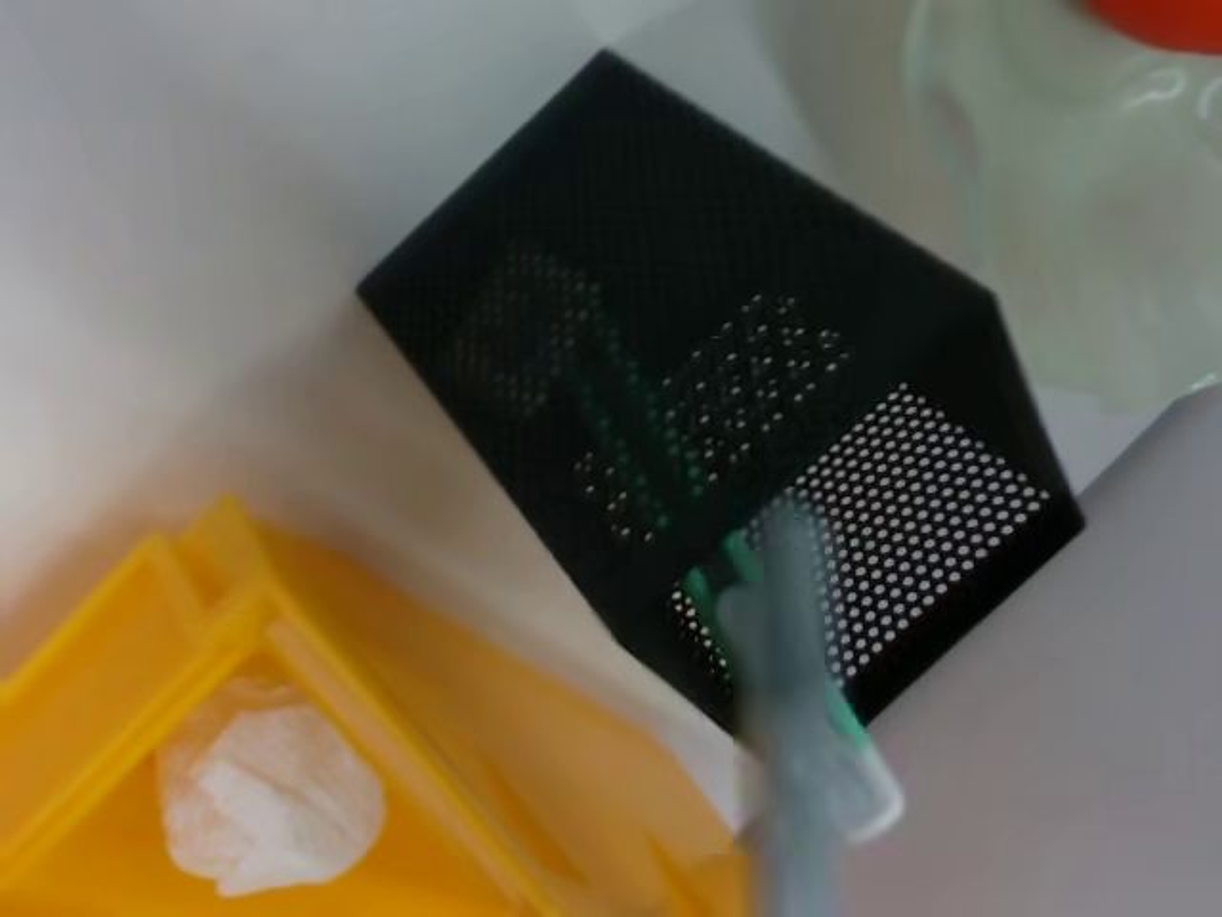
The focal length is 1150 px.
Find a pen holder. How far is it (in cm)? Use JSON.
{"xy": [707, 402], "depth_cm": 17.2}
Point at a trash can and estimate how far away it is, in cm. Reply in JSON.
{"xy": [115, 652], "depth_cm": 20.4}
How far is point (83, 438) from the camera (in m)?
0.22
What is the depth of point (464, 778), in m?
0.19
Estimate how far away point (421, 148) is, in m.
0.23
